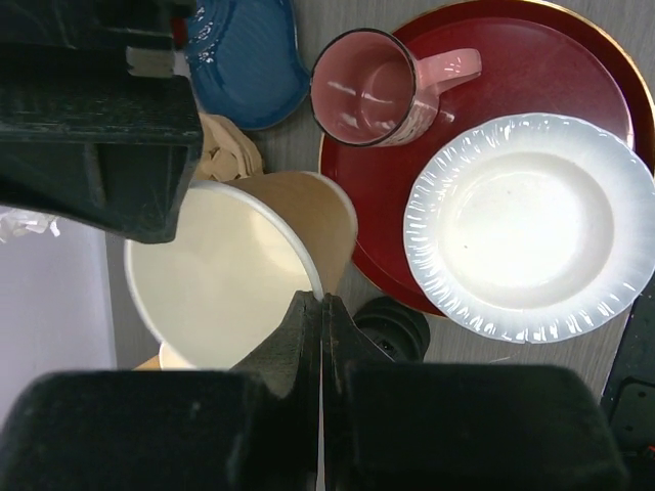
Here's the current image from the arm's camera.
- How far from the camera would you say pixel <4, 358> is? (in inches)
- around 22.8 in
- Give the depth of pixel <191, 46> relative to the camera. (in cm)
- around 46.1 cm
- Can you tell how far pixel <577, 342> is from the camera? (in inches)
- around 15.8 in
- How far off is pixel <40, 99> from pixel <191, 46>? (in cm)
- around 44.2 cm
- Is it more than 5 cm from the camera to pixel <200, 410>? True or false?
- false
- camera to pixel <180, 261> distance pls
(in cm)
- around 18.2 cm
